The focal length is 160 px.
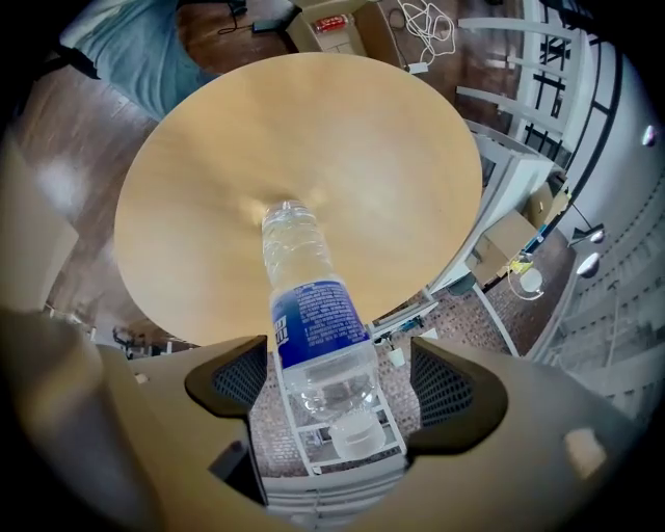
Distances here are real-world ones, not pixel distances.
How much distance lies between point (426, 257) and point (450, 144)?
34.0 centimetres

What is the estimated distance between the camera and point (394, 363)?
1448 mm

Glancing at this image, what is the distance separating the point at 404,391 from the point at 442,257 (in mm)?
2208

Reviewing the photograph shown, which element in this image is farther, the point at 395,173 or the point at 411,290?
the point at 411,290

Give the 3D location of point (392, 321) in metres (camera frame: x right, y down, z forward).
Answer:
(0.596, 0.633, 1.517)

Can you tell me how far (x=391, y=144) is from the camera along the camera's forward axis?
176 millimetres

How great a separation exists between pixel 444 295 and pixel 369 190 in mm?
2806

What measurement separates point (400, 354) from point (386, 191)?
176.1 cm

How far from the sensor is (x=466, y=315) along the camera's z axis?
2.029 metres

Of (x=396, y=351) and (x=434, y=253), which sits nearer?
(x=434, y=253)

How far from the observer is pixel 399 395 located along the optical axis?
5.400 ft

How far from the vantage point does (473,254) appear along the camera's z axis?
0.526m

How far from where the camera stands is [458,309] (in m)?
2.115

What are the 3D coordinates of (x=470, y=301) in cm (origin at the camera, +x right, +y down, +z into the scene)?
(229.1, 69.7, 212.7)

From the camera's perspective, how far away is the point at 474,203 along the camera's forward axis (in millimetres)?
320

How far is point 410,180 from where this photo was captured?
22.9cm
